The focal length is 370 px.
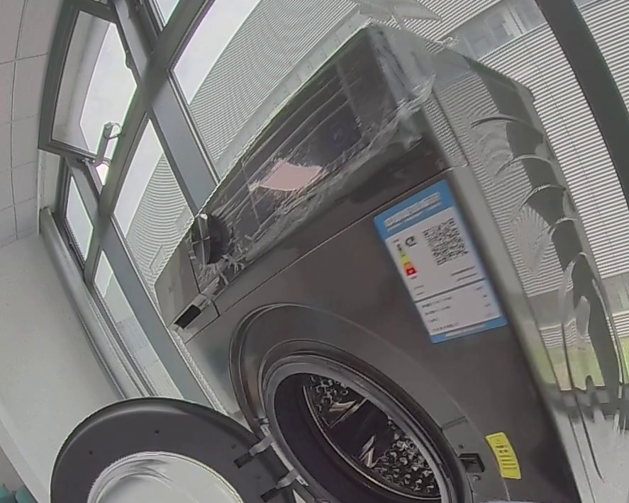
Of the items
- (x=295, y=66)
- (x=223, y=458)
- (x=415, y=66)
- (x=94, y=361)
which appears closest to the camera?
(x=415, y=66)

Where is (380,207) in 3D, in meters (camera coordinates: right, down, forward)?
(0.047, -0.033, 0.275)

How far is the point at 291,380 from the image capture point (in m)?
0.53

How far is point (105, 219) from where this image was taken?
2.91 m

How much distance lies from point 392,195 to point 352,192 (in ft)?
0.11

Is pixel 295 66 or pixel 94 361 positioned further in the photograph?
pixel 94 361

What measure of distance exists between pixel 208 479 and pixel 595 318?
2.045 ft

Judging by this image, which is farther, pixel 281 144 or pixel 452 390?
pixel 281 144

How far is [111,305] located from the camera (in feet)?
12.08

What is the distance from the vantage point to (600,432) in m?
0.27

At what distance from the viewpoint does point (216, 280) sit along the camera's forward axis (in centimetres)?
47.0

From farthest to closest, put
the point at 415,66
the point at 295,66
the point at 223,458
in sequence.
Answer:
the point at 295,66 > the point at 223,458 > the point at 415,66

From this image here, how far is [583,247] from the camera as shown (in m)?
0.42

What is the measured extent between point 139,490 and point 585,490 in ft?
2.07

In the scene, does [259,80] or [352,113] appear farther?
[259,80]

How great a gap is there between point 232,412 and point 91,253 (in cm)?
353.6

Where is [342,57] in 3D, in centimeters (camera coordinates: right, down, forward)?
(1.4, -14.1, 26.7)

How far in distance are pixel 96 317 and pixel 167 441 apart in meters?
3.82

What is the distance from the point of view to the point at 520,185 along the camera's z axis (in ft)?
1.01

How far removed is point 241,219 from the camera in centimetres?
39.3

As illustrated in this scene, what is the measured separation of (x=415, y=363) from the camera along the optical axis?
0.964 ft

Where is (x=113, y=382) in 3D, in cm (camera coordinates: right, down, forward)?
(-214.5, 120.4, 358.6)

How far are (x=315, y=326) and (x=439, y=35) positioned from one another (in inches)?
36.35
